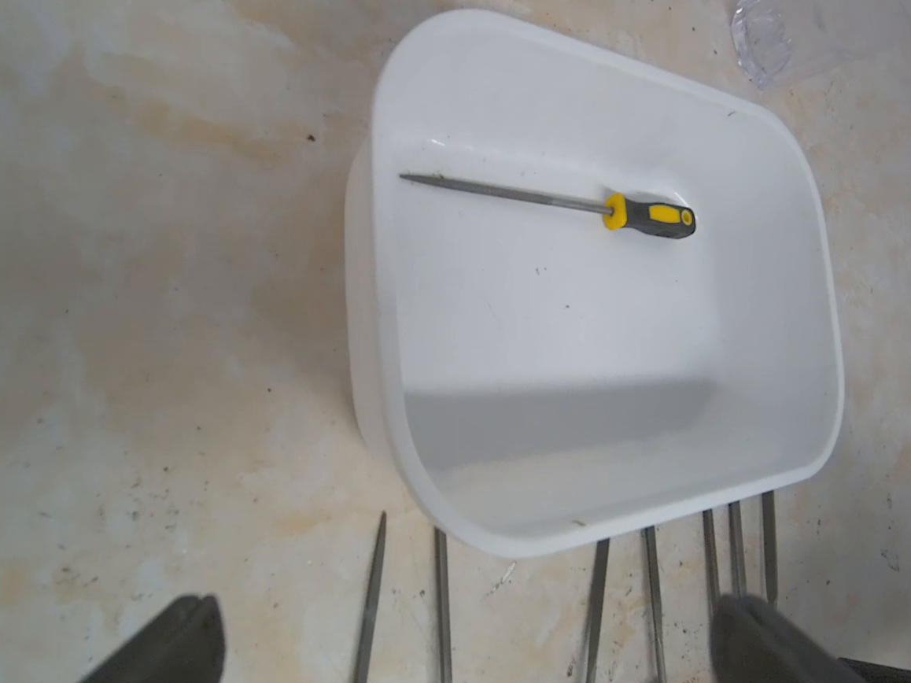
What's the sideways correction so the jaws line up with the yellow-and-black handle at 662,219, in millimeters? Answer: right 115mm
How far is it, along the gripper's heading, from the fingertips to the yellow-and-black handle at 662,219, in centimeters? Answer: 20.3cm
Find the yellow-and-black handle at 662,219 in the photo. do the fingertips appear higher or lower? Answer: lower
